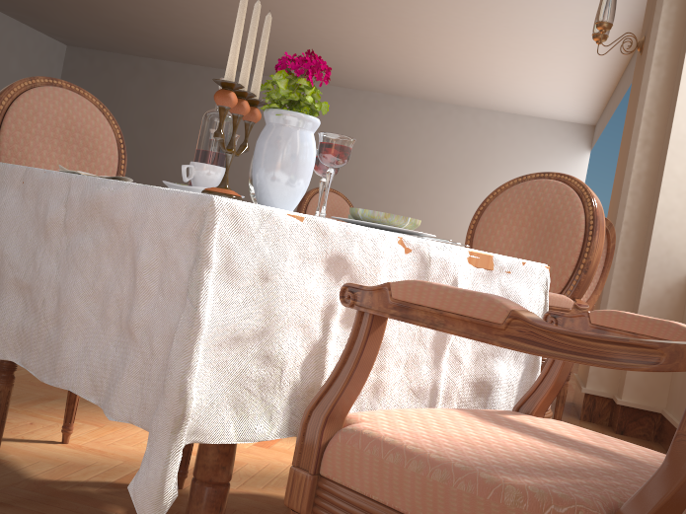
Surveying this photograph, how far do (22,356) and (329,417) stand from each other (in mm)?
548

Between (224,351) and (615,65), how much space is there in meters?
13.0

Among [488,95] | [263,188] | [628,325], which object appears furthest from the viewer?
[488,95]

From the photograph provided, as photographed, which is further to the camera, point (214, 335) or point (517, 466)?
point (214, 335)

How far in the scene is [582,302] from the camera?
6.84 feet

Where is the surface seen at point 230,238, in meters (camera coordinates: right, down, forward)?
(-0.14, -0.02, 1.08)

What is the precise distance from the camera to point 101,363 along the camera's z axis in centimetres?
119

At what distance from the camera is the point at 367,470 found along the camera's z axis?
3.41ft

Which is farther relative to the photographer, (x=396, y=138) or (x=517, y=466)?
(x=396, y=138)

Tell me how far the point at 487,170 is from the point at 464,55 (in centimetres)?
478

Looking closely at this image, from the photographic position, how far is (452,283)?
1.40 m

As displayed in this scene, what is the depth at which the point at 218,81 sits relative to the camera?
1285mm

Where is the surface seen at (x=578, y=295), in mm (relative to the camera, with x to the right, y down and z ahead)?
(575, 94, 2125)

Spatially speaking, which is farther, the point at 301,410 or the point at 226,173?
the point at 226,173

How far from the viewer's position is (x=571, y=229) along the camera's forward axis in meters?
2.14

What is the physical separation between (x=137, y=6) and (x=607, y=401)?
12912mm

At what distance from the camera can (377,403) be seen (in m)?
1.31

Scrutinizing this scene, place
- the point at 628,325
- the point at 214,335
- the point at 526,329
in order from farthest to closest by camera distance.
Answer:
the point at 628,325
the point at 214,335
the point at 526,329

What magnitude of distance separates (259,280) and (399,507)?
33 centimetres

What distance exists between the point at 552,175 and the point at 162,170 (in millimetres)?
18507

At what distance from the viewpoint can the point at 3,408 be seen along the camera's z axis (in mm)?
1753

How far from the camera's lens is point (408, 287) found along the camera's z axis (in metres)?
1.02

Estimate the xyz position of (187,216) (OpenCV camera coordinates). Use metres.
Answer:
(-0.19, -0.05, 1.09)
